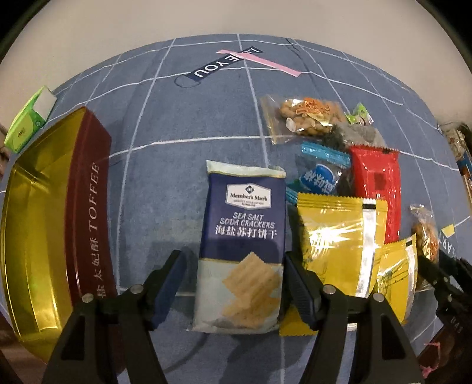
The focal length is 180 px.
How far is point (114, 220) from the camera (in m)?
0.129
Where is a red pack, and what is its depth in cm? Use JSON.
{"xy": [376, 168], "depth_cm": 10.5}
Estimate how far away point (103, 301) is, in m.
0.062
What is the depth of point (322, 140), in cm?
14.7
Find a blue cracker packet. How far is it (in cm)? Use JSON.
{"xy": [243, 234], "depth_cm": 10.9}
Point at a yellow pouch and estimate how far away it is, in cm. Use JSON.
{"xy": [343, 231], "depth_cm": 10.1}
